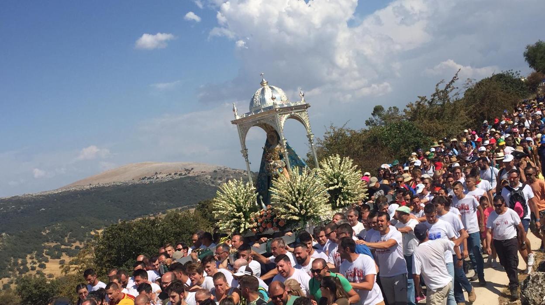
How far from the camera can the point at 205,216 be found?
43688 mm

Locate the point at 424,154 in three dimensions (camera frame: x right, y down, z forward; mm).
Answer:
(5343, 84, 17109)

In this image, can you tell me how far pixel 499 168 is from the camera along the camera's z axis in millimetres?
12672

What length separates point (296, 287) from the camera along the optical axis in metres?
5.71

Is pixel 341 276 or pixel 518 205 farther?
pixel 518 205

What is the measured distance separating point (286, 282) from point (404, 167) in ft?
35.2

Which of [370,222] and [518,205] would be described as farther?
[518,205]

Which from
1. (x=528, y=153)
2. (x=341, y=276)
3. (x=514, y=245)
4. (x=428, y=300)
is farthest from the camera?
(x=528, y=153)

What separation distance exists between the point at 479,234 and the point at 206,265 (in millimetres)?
5025

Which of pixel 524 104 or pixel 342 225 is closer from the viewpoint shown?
pixel 342 225

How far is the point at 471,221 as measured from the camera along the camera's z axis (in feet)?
28.4

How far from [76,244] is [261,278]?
69751mm

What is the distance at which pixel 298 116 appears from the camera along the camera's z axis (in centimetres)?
1392

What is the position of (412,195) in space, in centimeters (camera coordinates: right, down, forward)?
(257, 80, 895)

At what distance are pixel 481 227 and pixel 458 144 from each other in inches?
323

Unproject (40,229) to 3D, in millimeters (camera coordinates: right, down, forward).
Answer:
(-37496, 12405, 78875)

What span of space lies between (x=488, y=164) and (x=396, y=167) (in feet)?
9.17

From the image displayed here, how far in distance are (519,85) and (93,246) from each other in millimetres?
38900

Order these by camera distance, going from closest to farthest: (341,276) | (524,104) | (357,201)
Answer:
1. (341,276)
2. (357,201)
3. (524,104)

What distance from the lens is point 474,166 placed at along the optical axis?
460 inches

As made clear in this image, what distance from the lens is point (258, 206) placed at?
37.3ft

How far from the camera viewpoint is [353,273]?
19.9 feet

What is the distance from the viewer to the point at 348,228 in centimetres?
671
